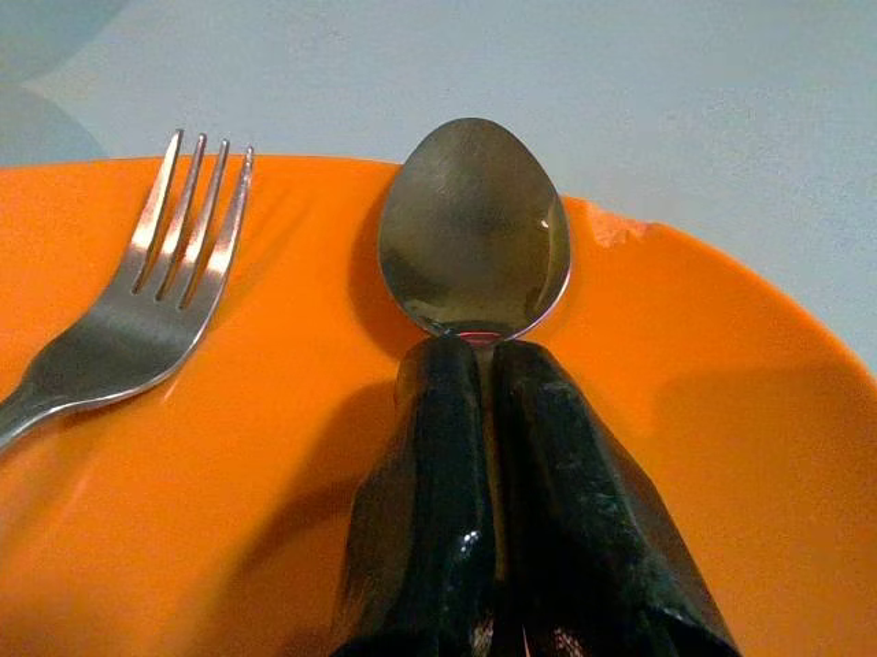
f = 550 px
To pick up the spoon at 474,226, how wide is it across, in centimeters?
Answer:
4.5
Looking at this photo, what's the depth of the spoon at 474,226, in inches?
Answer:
4.6
